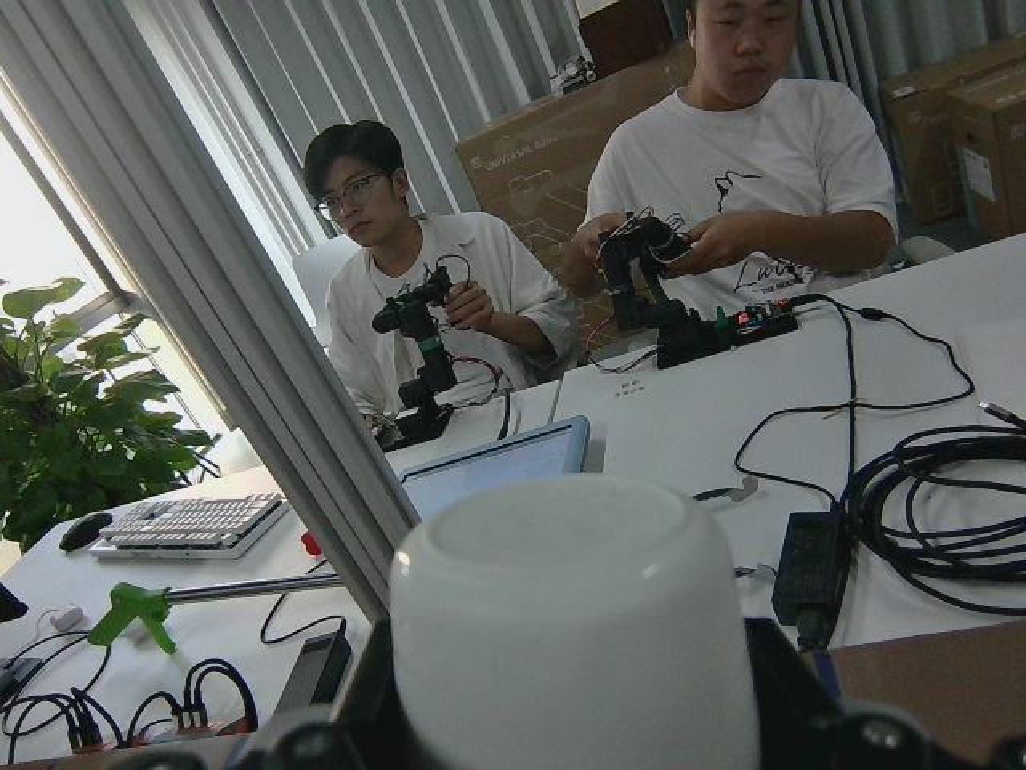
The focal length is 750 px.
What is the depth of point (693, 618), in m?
0.113
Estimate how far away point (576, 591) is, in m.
0.107
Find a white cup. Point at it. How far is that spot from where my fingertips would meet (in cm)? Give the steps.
Where the fingertips would meet: pixel (571, 653), depth ≈ 16.0 cm
White cup: pixel (568, 626), depth ≈ 10.4 cm
Ahead = object depth − fingertip depth = 10.4 − 16.0 = -5.6 cm
Right of the fingertips ≈ -0.4 cm
Down from the fingertips ≈ -2.4 cm
Total distance = √(ahead² + right² + down²) = √((-5.6)² + (-0.4)² + (-2.4)²) = 6.1 cm
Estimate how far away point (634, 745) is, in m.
0.107
